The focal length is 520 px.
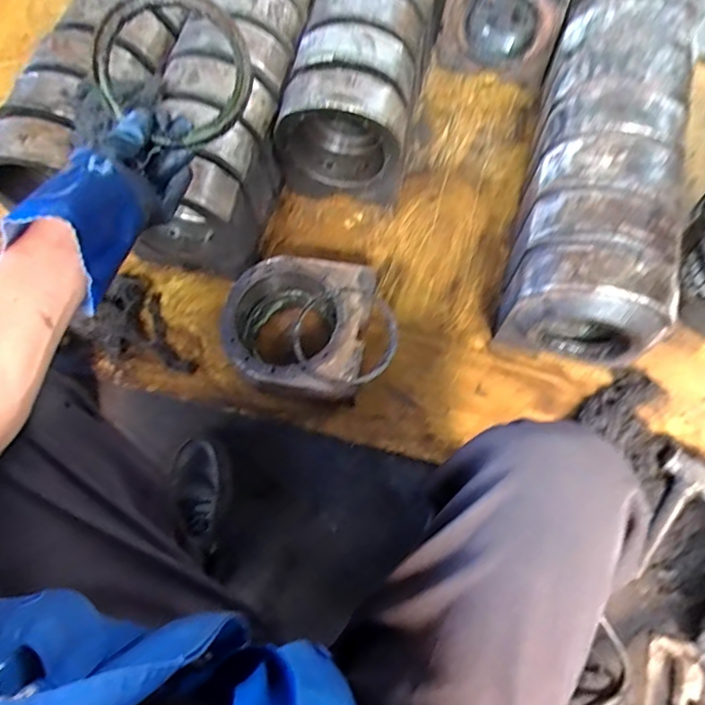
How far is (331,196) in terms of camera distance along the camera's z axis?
1059 millimetres

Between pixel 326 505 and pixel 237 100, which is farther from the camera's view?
pixel 326 505

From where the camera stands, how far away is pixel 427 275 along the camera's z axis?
1007mm

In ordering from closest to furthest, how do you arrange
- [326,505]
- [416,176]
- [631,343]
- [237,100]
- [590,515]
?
[590,515], [237,100], [631,343], [326,505], [416,176]

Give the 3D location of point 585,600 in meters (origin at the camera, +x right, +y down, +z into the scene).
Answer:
(0.168, 0.179, 0.371)

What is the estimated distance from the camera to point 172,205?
0.597 meters

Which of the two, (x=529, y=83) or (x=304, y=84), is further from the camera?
(x=529, y=83)

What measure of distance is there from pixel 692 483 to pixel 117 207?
892 mm

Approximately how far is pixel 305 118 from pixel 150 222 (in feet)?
1.508

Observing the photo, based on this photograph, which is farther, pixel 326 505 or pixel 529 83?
pixel 529 83

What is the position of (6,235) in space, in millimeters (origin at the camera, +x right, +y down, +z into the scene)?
(-284, -96, 423)

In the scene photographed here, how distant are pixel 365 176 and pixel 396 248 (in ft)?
0.515

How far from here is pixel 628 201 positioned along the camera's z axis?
76.1cm

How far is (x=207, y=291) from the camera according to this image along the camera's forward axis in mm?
1008

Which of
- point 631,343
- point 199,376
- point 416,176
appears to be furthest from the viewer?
point 416,176

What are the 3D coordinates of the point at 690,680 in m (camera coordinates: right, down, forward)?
(0.507, 0.492, 0.774)

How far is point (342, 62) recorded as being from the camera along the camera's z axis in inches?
34.65

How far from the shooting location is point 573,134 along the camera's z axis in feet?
2.763

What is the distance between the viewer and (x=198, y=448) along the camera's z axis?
84.9 centimetres

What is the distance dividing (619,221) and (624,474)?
0.490m

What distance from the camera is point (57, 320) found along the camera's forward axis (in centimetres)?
42.8

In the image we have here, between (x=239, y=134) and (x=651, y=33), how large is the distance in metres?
0.709

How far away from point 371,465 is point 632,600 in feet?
1.507
